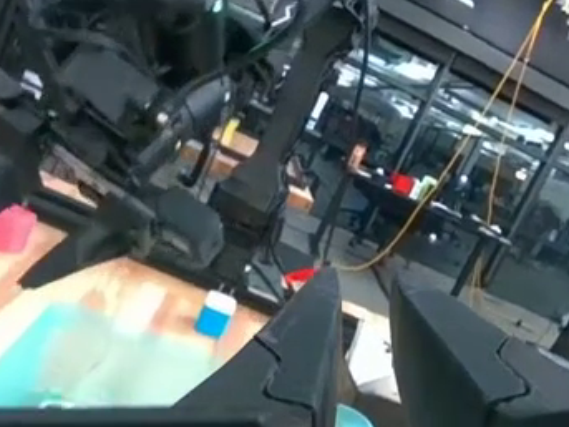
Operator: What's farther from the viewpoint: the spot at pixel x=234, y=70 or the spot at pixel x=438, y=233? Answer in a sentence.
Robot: I think the spot at pixel x=438, y=233.
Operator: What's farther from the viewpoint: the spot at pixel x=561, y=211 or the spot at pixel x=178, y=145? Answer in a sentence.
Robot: I think the spot at pixel x=561, y=211.
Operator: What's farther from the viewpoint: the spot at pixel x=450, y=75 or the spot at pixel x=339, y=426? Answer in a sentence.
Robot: I think the spot at pixel x=450, y=75.
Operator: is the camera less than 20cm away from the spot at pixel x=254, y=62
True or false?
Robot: False.
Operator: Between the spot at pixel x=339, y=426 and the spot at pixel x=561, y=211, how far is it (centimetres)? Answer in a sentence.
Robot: That's roughly 478.7cm.
